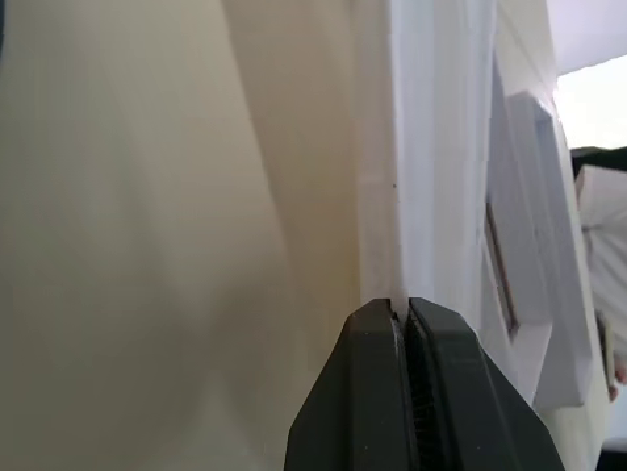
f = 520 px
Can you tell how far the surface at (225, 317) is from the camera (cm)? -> 11.3
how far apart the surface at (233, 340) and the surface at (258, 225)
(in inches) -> 1.2
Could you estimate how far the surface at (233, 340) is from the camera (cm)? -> 11.3
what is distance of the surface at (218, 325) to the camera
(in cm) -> 11.1
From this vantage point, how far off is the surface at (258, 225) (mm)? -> 129
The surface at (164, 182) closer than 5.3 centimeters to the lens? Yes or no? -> no
